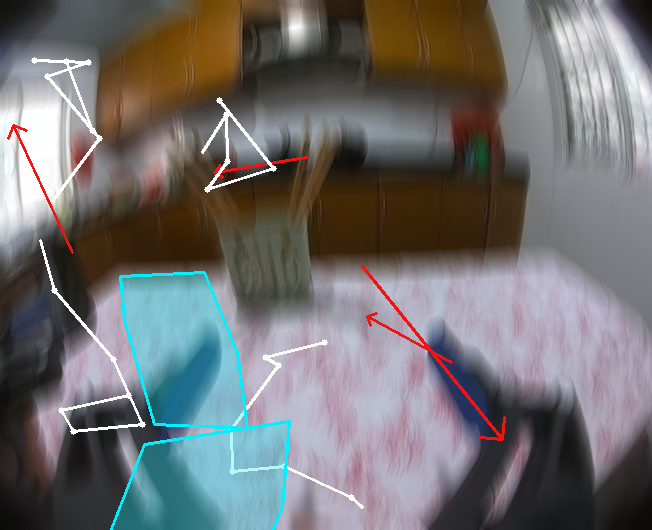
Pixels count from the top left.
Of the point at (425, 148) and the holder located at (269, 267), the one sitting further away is the point at (425, 148).
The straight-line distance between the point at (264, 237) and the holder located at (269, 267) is 4.7 centimetres.
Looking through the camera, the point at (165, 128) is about 172.6 centimetres away.
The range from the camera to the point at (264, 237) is 33.7 centimetres.
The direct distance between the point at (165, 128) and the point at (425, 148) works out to 233.5 centimetres.
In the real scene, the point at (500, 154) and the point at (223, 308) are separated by 213.9 centimetres, point to point.
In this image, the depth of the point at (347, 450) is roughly 17.4 centimetres.
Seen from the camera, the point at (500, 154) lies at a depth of 148.0 centimetres.
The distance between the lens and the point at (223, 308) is 39.6 centimetres.
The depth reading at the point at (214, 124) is 173.4 centimetres.
